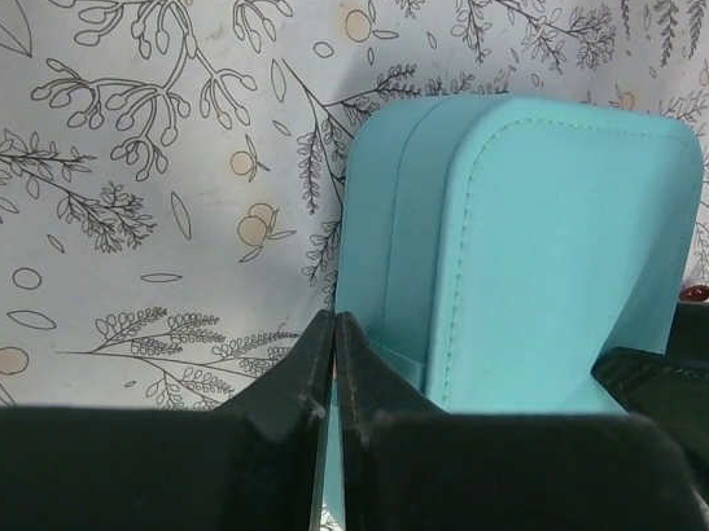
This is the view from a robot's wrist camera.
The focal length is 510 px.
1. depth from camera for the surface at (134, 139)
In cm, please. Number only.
12.9
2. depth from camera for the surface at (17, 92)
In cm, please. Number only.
11.5
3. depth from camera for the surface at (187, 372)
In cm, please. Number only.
15.2
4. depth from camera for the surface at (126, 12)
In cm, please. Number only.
12.1
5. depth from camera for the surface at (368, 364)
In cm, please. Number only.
10.2
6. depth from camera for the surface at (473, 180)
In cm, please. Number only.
11.6
